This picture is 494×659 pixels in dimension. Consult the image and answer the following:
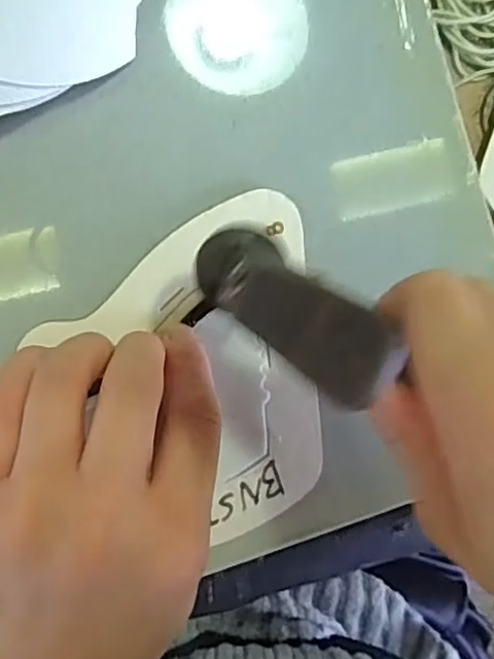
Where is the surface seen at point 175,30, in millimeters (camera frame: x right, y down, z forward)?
(-28, -118, 228)

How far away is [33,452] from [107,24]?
15.3 centimetres

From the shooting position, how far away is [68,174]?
227 mm

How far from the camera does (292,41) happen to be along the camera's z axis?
242mm

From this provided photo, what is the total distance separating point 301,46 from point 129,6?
72mm

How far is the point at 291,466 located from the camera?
0.837 feet

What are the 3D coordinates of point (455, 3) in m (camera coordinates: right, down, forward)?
(0.092, -0.145, 0.272)

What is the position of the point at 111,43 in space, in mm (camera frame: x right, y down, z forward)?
(-51, -107, 216)

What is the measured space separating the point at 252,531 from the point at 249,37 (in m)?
0.20

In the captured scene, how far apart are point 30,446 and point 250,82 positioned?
159mm

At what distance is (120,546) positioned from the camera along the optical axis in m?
0.18

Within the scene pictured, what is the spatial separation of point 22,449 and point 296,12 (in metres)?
0.20

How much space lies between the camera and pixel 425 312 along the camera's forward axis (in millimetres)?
173

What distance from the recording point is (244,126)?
24.1 cm

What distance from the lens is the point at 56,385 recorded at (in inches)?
7.30

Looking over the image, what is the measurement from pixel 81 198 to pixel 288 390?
4.33 inches

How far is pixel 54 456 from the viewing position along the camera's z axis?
0.593 ft

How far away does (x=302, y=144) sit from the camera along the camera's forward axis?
0.25 m
